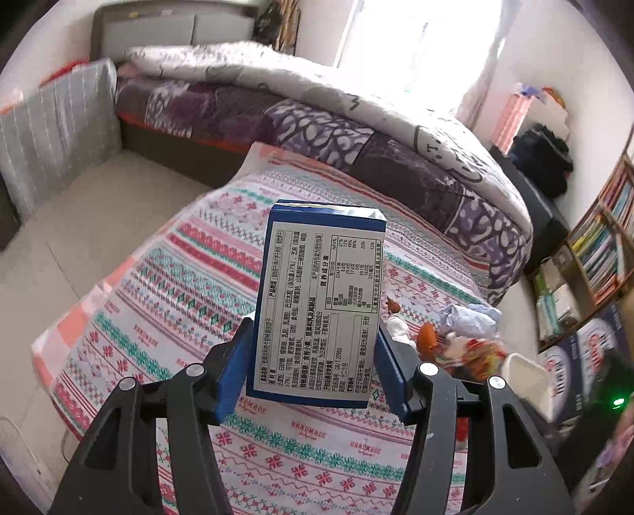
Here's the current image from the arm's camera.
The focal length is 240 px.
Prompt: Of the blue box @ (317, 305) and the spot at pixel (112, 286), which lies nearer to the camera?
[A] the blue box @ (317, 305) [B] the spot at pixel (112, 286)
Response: [A]

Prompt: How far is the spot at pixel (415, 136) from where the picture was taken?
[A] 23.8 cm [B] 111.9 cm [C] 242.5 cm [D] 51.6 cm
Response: [D]

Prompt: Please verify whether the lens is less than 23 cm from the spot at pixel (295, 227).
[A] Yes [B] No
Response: [A]

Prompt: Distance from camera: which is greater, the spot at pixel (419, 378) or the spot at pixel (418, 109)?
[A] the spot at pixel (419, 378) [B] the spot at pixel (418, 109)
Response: [B]

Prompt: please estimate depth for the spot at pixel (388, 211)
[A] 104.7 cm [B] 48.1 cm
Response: [B]

